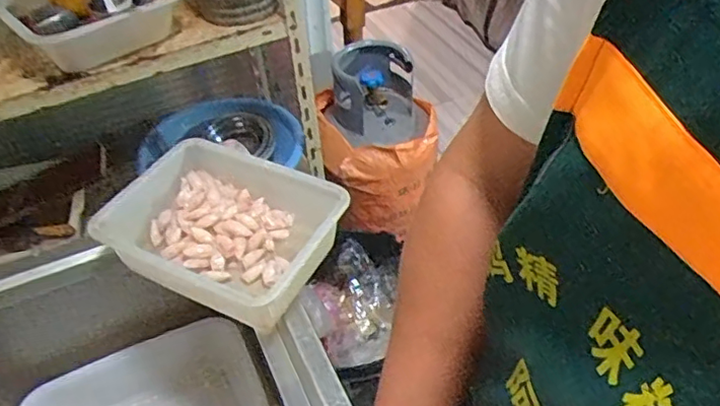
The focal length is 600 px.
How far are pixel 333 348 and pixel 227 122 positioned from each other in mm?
520

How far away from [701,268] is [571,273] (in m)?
0.08

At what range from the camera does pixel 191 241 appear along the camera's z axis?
795 millimetres

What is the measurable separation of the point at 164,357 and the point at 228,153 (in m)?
0.34

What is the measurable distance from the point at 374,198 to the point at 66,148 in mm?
656

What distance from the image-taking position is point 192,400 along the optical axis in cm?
93.7

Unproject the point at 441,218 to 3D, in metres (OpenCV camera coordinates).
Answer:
(0.056, 0.011, 0.408)

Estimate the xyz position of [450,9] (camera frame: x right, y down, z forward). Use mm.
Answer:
(385, -820, 2531)

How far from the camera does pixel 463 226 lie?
1.332 feet

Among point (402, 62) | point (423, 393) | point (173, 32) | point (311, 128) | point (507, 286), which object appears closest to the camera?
point (507, 286)

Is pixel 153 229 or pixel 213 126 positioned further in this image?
pixel 213 126

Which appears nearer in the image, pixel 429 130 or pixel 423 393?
pixel 423 393

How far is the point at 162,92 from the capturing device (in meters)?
1.21

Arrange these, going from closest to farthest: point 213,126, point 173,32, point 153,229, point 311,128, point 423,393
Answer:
point 423,393 < point 153,229 < point 173,32 < point 311,128 < point 213,126

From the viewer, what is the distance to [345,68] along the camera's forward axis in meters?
1.31

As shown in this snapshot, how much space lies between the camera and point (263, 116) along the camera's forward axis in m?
1.27

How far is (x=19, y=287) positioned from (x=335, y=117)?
2.411 feet

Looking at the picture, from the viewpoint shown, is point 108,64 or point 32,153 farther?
point 32,153

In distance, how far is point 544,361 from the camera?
0.32 meters

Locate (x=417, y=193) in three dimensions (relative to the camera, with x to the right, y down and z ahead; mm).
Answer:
(137, -23, 1429)

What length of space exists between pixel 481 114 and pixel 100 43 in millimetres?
680

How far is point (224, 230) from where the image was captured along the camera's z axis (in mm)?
803

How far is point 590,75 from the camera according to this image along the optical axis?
10.40 inches
